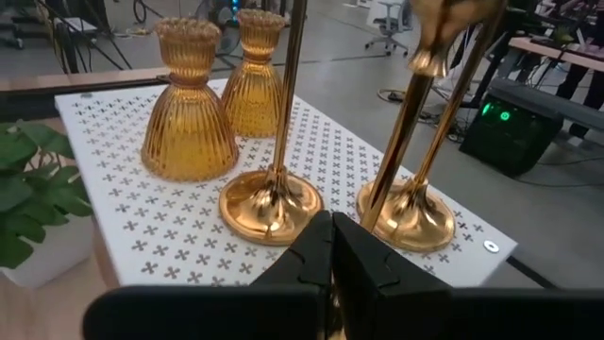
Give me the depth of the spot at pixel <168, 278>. 14.7 cm.
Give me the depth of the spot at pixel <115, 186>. 19.1 cm.
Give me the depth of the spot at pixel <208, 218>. 18.2 cm.
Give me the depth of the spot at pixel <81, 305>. 26.1 cm.
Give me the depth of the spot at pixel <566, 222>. 187.4 cm.
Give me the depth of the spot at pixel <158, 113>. 20.1 cm.
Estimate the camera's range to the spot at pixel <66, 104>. 25.8 cm.
